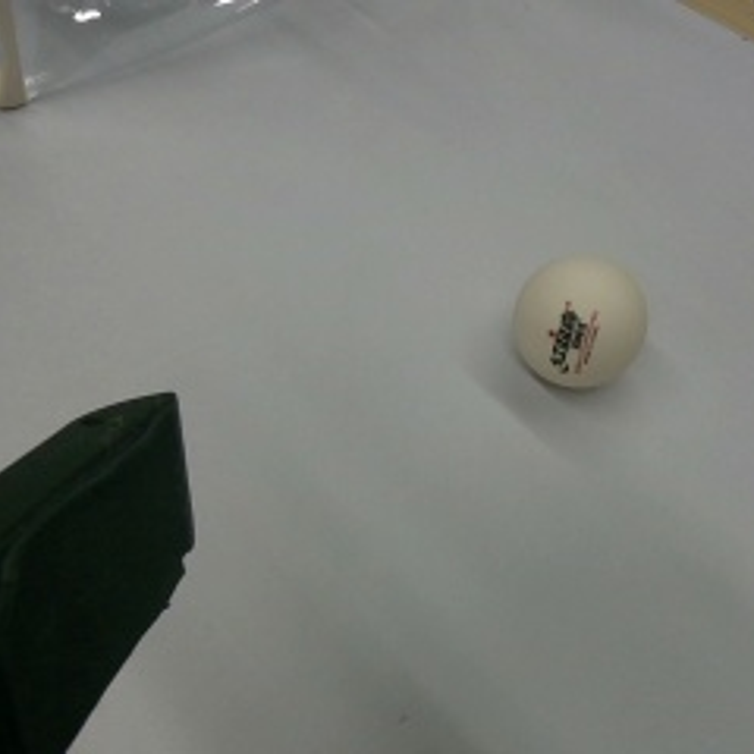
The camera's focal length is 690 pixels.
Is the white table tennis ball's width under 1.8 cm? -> no
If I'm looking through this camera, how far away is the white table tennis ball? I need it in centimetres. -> 19 cm
